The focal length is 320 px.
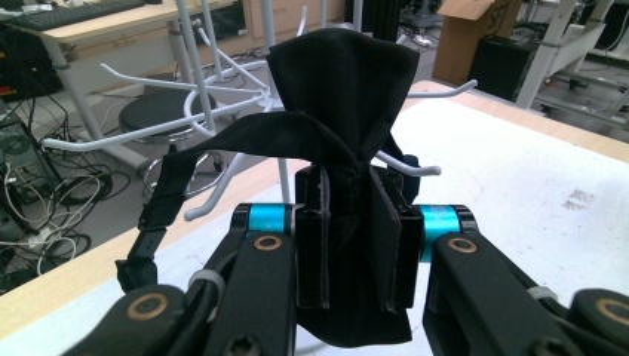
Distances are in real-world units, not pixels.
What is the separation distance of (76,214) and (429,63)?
2512mm

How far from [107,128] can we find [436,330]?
2.103 meters

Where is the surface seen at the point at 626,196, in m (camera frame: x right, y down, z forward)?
(0.403, 0.024, 0.414)

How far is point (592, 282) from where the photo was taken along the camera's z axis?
12.47 inches

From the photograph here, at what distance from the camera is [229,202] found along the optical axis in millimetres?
417

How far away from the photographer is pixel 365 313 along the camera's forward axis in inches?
3.49

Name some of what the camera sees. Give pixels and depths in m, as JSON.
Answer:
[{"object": "cloth", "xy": [341, 89], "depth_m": 0.097}, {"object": "strap", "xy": [166, 200], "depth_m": 0.129}]

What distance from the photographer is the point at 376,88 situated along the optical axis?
10.4 centimetres

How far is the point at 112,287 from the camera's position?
1.032 ft

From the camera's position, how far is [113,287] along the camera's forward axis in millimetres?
314

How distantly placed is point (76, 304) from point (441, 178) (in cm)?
43.9

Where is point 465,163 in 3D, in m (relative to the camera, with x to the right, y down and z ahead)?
(0.219, -0.020, 0.467)

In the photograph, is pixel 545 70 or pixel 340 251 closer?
pixel 340 251

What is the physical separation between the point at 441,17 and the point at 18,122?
11.280 ft

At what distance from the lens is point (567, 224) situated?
37.6cm

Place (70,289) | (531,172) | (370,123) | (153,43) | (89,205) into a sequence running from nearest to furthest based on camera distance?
(370,123) → (70,289) → (531,172) → (89,205) → (153,43)

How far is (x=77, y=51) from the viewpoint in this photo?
138.6 cm

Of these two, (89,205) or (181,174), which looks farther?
(89,205)
